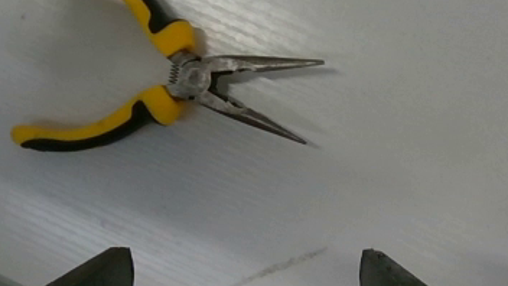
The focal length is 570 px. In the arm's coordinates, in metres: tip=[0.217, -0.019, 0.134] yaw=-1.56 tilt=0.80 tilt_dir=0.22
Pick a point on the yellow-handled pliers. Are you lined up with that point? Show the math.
Yellow-handled pliers: pixel (199, 78)
Where the gripper would land, going straight down: (309, 207)
Offset right in the image ≈ -0.048 m
Offset up in the image ≈ 0.060 m
Image right, in the arm's axes = (cos(yaw), sin(yaw)) = (cos(-1.56), sin(-1.56)) = (0.011, -1.000)
Image up, in the arm's axes = (-sin(yaw), cos(yaw)) = (1.000, 0.011)
Move = offset right · image right + offset up · image up = -0.048 · (0.011, -1.000) + 0.060 · (1.000, 0.011) = (0.059, 0.049) m
Goal = tip + move = (0.217, -0.019) + (0.059, 0.049) = (0.276, 0.030) m
Length of the move = √(0.059² + 0.049²) = 0.077 m
Lined up (within 0.02 m)? 0.077 ≥ 0.02, so no
